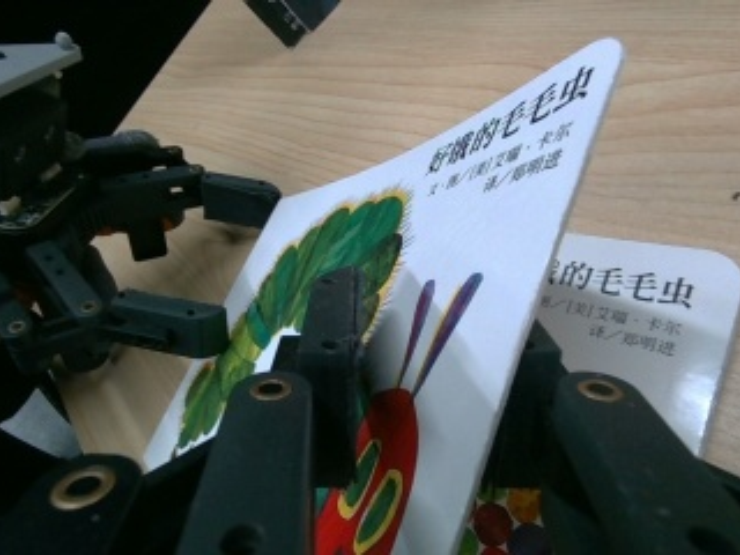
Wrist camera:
(1) From this vantage point, how far off is the title page at pixel (646, 313)? Write numbers in words.
Solution: five inches
(2) distance pixel (648, 417) and the title page at pixel (646, 313)
Write numbers in words.
Solution: three inches
(3) When you look at this picture and think about how far things are from the camera, which would you say is nearer, pixel (648, 417) or pixel (713, 456)?
Solution: pixel (648, 417)
